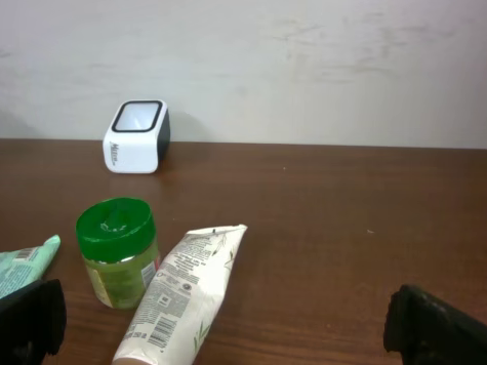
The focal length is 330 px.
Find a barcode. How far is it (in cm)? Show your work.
Location: (165, 327)
Opposite edges: (156, 344), (168, 320)
Size in the image = √((168 − 156)² + (344 − 320)²) = 27 px
Actual size ≈ 2.0 cm
Depth = focal length × actual size ÷ size in the image = 330 × 2.0 ÷ 27 = 24.4 cm
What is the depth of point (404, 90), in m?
0.540
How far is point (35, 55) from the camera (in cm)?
62.6
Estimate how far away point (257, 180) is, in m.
0.507
